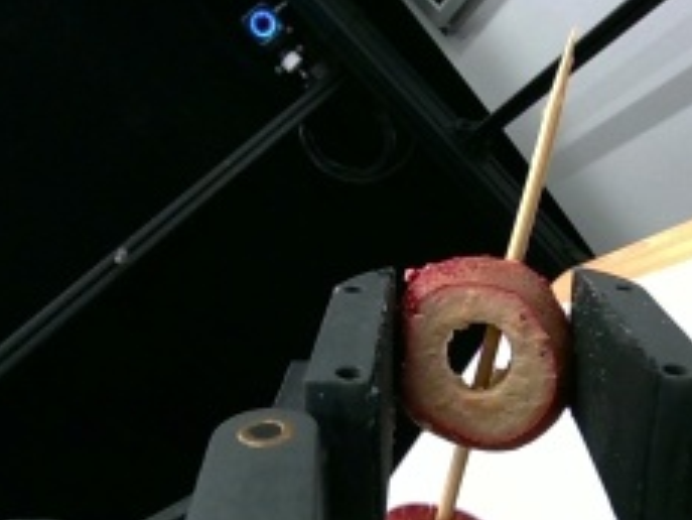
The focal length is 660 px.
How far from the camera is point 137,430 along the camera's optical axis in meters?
1.15

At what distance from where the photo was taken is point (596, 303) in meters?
0.09

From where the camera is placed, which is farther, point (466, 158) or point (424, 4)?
point (424, 4)

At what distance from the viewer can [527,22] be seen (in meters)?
1.45

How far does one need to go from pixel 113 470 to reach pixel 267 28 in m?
0.91

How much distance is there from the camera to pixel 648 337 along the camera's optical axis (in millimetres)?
74

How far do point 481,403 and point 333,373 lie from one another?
0.084 feet

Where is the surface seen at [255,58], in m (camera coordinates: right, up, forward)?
(-0.181, 0.413, 1.403)

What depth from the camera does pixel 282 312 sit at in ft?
4.27

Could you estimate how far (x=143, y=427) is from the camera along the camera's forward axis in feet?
3.77

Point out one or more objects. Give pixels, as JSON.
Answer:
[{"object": "skewer", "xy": [533, 173]}, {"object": "ring-shaped slice", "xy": [524, 364]}]

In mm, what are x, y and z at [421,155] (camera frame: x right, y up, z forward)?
(175, 235, 1488)

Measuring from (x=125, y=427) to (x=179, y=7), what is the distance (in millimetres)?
810

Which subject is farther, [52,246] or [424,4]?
[424,4]

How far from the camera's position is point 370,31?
1393 mm

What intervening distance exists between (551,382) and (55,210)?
1.20 metres

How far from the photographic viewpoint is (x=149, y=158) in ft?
4.14

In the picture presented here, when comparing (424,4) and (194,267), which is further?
(424,4)
